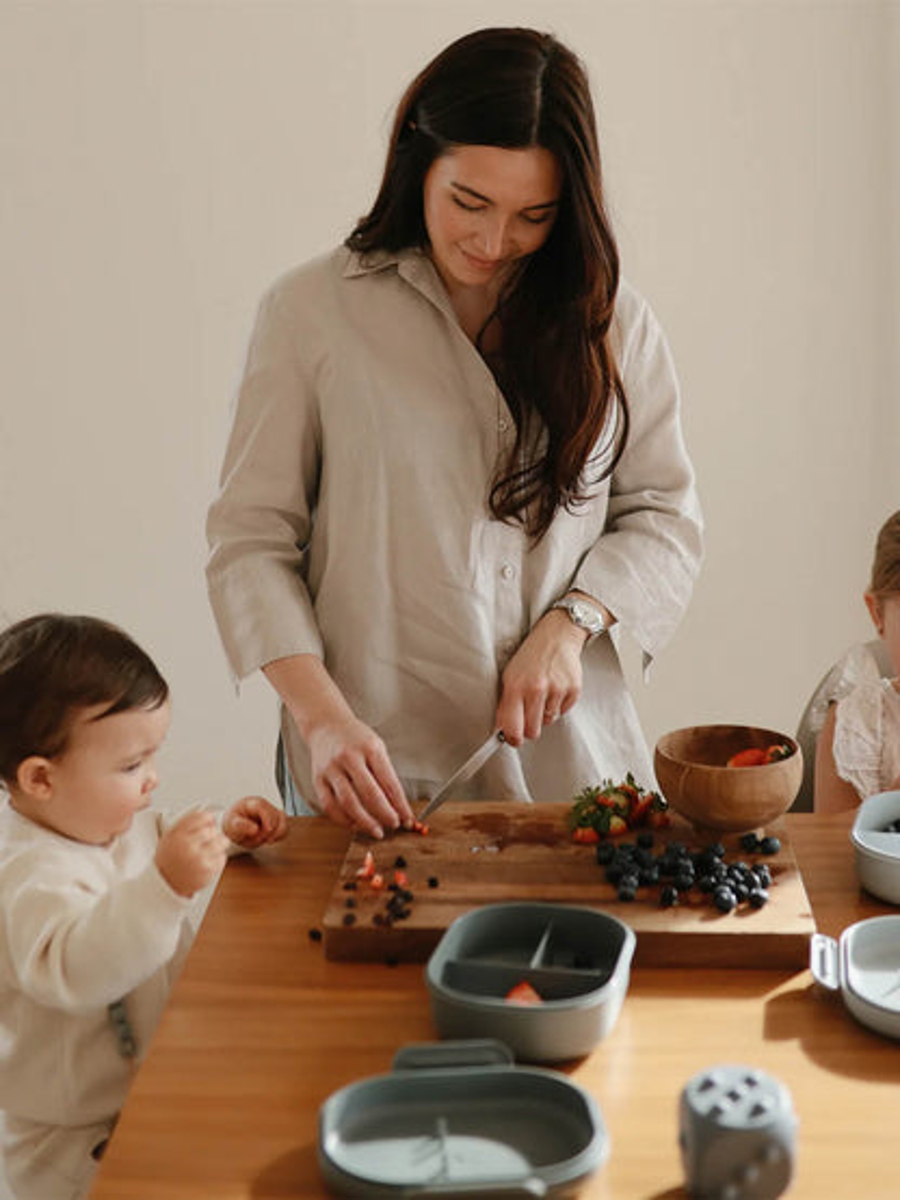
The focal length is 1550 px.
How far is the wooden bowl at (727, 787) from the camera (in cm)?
164.2
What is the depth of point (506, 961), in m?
1.405
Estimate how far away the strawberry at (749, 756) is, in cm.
172.3
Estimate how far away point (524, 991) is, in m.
1.384
